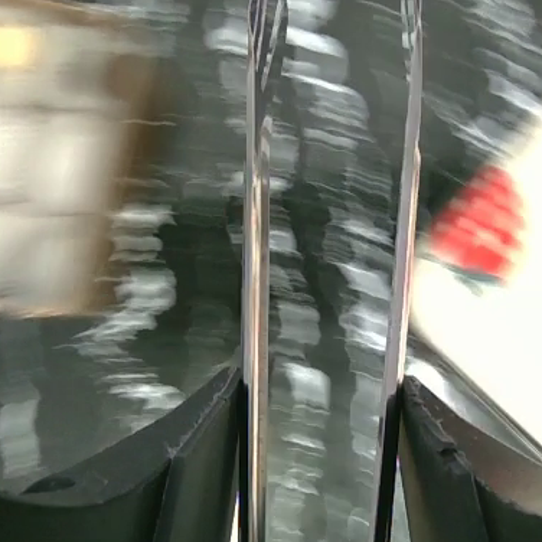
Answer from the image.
hmm, the brown box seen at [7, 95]... left of my hand or right?
Left.
how much further forward from the fingertips to the brown box
(in inches) Spell it out.
Ten inches.
